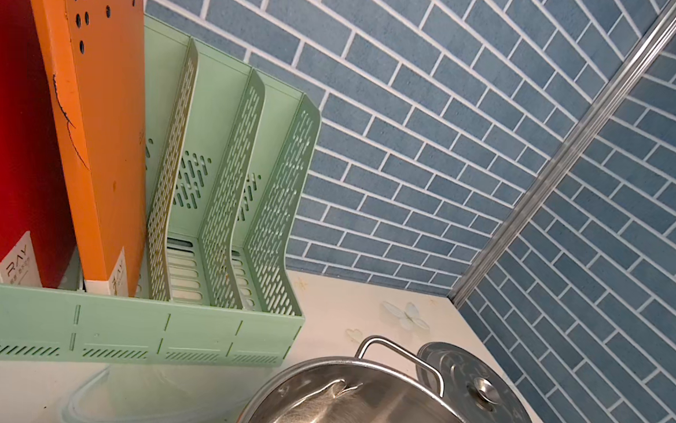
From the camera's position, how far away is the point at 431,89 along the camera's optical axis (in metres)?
0.694

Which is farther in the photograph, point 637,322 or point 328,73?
point 637,322

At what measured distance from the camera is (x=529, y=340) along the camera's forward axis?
843 millimetres

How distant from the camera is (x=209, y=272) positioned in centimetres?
57.7

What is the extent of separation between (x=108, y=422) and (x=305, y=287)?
38.7 cm

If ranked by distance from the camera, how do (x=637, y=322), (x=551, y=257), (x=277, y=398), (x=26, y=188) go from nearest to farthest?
(x=277, y=398)
(x=26, y=188)
(x=637, y=322)
(x=551, y=257)

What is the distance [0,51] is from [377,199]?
55.7cm

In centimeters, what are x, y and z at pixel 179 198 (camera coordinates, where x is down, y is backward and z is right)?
(-1.3, -61.5, -24.3)

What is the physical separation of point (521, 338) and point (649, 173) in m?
0.394

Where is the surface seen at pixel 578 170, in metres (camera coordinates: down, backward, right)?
(-0.075, -0.851, 0.518)

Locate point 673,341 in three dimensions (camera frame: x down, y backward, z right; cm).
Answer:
(21.7, -65.0, 59.9)

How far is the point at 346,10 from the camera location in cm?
58.4

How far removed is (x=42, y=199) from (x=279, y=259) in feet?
0.914

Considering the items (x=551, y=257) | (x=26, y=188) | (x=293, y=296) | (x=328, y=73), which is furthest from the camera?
(x=551, y=257)

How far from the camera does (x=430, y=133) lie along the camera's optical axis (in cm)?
74.0

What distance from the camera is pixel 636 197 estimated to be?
0.756m

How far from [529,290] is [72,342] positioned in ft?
2.833

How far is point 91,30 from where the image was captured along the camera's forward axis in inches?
12.70

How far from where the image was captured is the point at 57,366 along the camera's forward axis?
0.381 meters

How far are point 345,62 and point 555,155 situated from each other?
1.800ft

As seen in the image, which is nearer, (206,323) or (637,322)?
(206,323)

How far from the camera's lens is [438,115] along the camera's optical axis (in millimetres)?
727
